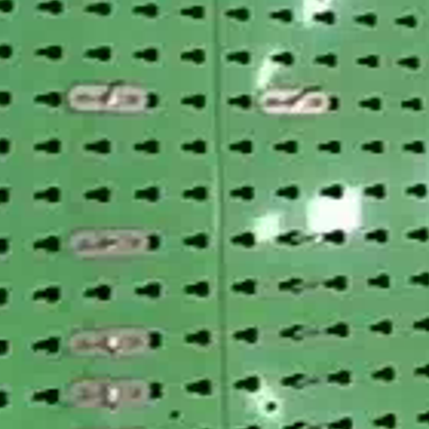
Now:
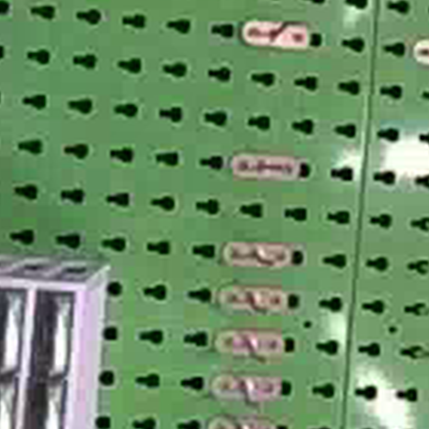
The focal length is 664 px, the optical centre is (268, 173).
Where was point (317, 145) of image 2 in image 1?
[165, 213]
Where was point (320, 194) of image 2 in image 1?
[174, 266]
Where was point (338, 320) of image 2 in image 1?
[209, 404]
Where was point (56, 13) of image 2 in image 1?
out of view
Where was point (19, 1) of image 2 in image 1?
out of view
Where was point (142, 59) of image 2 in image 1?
out of view
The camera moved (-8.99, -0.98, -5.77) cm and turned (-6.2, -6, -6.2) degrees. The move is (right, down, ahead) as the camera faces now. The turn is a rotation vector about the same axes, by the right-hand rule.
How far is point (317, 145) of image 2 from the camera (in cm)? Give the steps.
In image 1: (165, 213)
Lens distortion: small
Corrected for the turn = (165, 213) rotated by (6.2, 6, 6.2) degrees = (235, 134)
Parallax in x = 235 - 317 = -82 px
Pixels from centre = 235 - 268 = -33 px
Depth = (focal length * move right - pixels from centre * move ahead) / parallax = (664 * (-8.99) - (-33) * (-5.77)) / (-82) = (-5969.36 - 190.41) / (-82) = -6159.77 / (-82) = 75.1 cm
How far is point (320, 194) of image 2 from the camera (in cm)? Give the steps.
In image 1: (174, 266)
Lens distortion: small
Corrected for the turn = (174, 266) rotated by (6.2, 6, 6.2) degrees = (239, 186)
Parallax in x = 239 - 320 = -81 px
Pixels from centre = 239 - 268 = -29 px
Depth = (focal length * move right - pixels from centre * move ahead) / parallax = (664 * (-8.99) - (-29) * (-5.77)) / (-81) = (-5969.36 - 167.33) / (-81) = -6136.69 / (-81) = 75.8 cm
